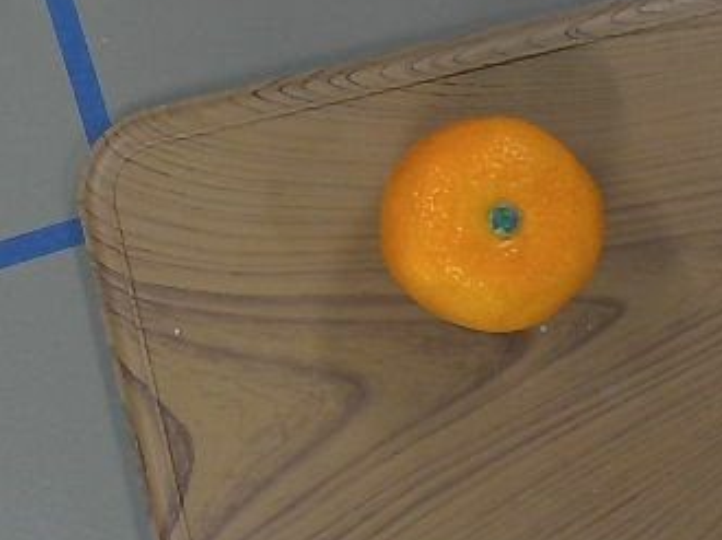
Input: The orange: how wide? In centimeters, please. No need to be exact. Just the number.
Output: 7
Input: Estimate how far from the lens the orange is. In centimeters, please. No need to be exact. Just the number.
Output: 31
